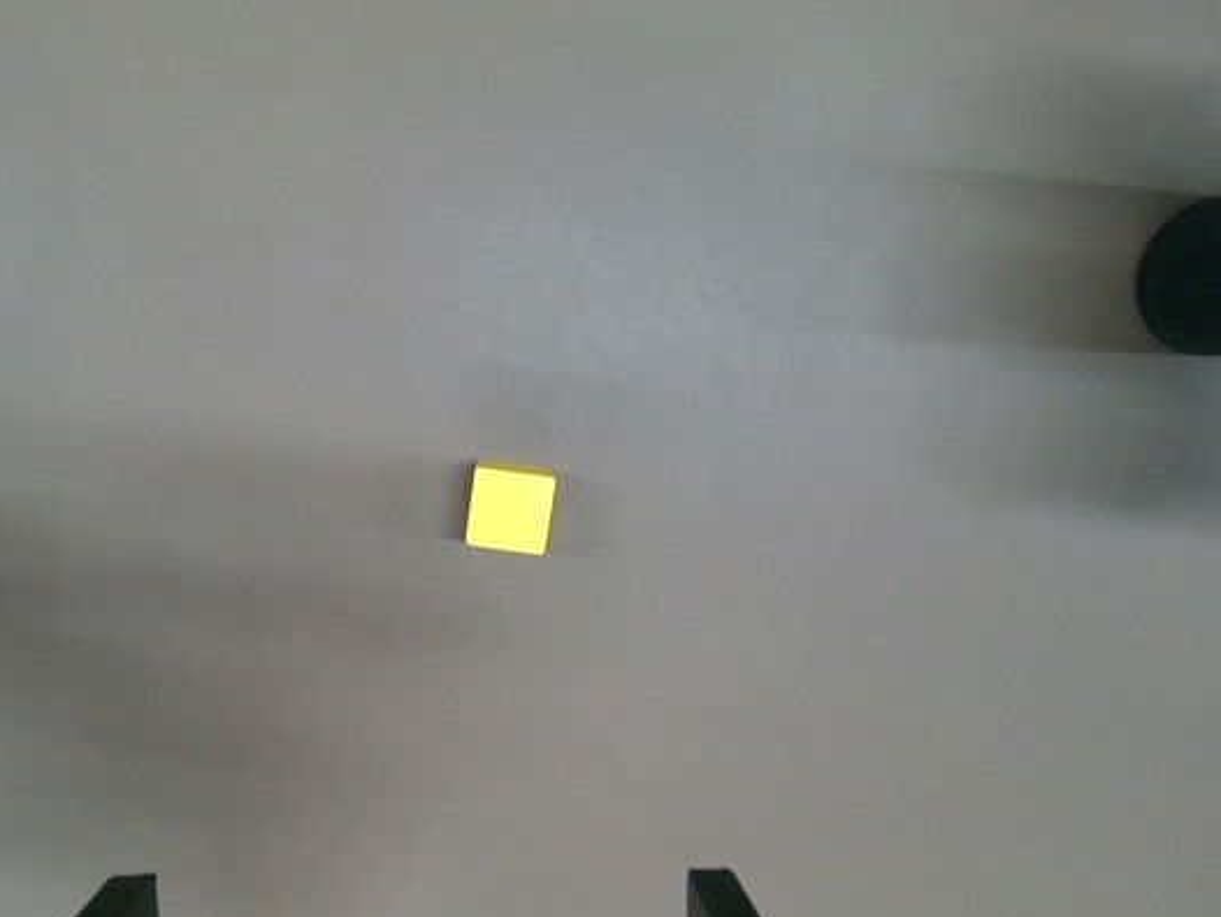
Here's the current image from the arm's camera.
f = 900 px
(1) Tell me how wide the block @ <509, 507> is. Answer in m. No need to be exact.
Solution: Around 0.05 metres across.
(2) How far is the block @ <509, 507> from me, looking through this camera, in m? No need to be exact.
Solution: Depth: 0.55 metres.
